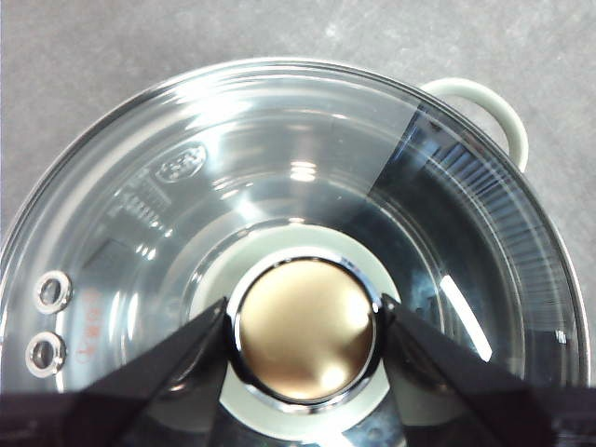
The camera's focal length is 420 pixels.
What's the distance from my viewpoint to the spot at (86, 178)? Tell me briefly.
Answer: The spot at (86, 178) sits 186 mm from the camera.
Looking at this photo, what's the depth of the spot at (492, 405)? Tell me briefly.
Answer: The spot at (492, 405) appears at a camera distance of 87 mm.
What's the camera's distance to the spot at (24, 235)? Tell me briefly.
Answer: From the lens, the spot at (24, 235) is about 175 mm away.
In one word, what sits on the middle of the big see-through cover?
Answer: Knob
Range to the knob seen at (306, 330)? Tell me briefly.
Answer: The depth of the knob seen at (306, 330) is 129 mm.
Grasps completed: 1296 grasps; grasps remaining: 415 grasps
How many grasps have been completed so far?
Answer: So far, 1296 grasps have been completed.
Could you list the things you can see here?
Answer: I can see a clear glass lid with a gold-topped knob, a pale loop handle, and a grey surface, with dark gripper parts along the bottom edge.
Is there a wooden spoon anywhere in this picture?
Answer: No, there isn't.
